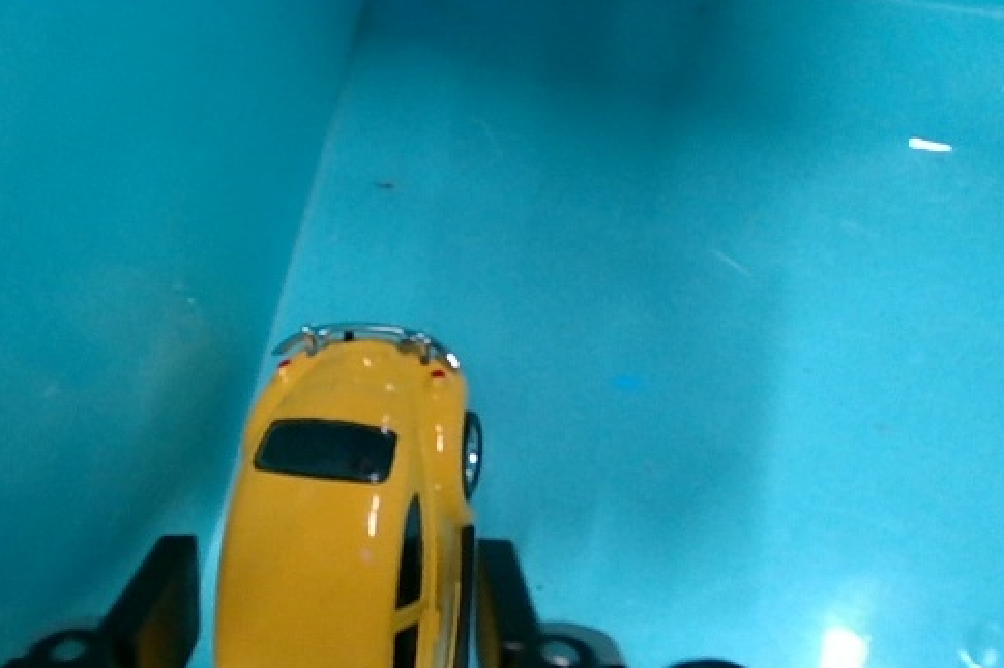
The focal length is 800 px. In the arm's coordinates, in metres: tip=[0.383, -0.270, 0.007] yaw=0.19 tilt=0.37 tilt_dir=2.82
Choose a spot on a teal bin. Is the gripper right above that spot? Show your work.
Teal bin: pixel (176, 141)
Where the gripper would land: (339, 579)
Gap right in the image ≈ -0.017 m
Gap up in the image ≈ 0.085 m
Image right, in the arm's axes = (cos(yaw), sin(yaw)) = (cos(0.19), sin(0.19)) = (0.982, 0.189)
Image up, in the arm's axes = (-sin(yaw), cos(yaw)) = (-0.189, 0.982)
Move = gap right × image right + gap up × image up = -0.017 × (0.982, 0.189) + 0.085 × (-0.189, 0.982) = (-0.033, 0.080) m
Goal = tip + move = (0.383, -0.270) + (-0.033, 0.080) = (0.350, -0.190) m
Distance to move = √((-0.033)² + 0.080²) = 0.087 m
Lined up (within 0.02 m)? 0.087 ≥ 0.02, so no
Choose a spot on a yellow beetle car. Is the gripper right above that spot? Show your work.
Yellow beetle car: pixel (348, 553)
Where the gripper would land: (339, 579)
Gap right in the image ≈ 0.012 m
Gap up in the image ≈ 0.012 m
Image right, in the arm's axes = (cos(yaw), sin(yaw)) = (cos(0.19), sin(0.19)) = (0.982, 0.189)
Image up, in the arm's axes = (-sin(yaw), cos(yaw)) = (-0.189, 0.982)
Move = gap right × image right + gap up × image up = 0.012 × (0.982, 0.189) + 0.012 × (-0.189, 0.982) = (0.010, 0.014) m
Goal = tip + move = (0.383, -0.270) + (0.010, 0.014) = (0.393, -0.256) m
Distance to move = √(0.010² + 0.014²) = 0.017 m
Lined up (within 0.02 m)? 0.017 < 0.02, so yes
